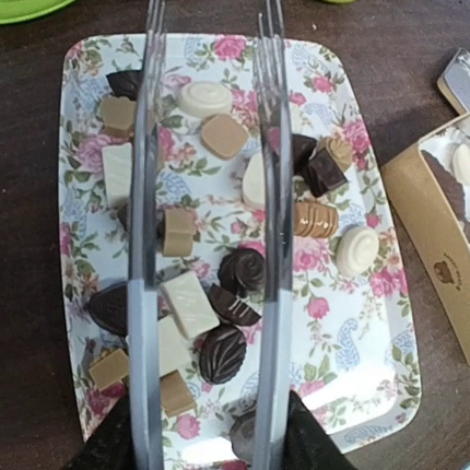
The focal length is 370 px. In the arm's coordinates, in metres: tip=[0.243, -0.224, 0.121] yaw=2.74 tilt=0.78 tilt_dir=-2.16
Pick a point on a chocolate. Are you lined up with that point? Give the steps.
Chocolate: at (223, 350)
Where the gripper would land if lowered vertically: (177, 379)
Offset right in the image ≈ 0.026 m
Offset up in the image ≈ 0.015 m
Image right, in the arm's axes = (cos(yaw), sin(yaw)) = (cos(2.74), sin(2.74)) = (-0.920, 0.391)
Image up, in the arm's axes = (-sin(yaw), cos(yaw)) = (-0.391, -0.920)
Move = offset right × image right + offset up × image up = 0.026 × (-0.920, 0.391) + 0.015 × (-0.391, -0.920) = (-0.030, -0.004) m
Goal = tip + move = (0.243, -0.224) + (-0.030, -0.004) = (0.213, -0.228) m
Distance to move = √((-0.030)² + (-0.004)²) = 0.030 m
Lined up (within 0.02 m)? 0.030 ≥ 0.02, so no
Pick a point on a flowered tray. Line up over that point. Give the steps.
Flowered tray: at (354, 371)
Where the gripper would land if lowered vertically: (177, 379)
Offset right in the image ≈ 0.118 m
Offset up in the image ≈ -0.003 m
Image right, in the arm's axes = (cos(yaw), sin(yaw)) = (cos(2.74), sin(2.74)) = (-0.920, 0.391)
Image up, in the arm's axes = (-sin(yaw), cos(yaw)) = (-0.391, -0.920)
Move = offset right × image right + offset up × image up = 0.118 × (-0.920, 0.391) + (-0.003) × (-0.391, -0.920) = (-0.107, 0.049) m
Goal = tip + move = (0.243, -0.224) + (-0.107, 0.049) = (0.136, -0.175) m
Distance to move = √((-0.107)² + 0.049²) = 0.118 m
Lined up before the move (within 0.02 m)? 0.118 ≥ 0.02, so no
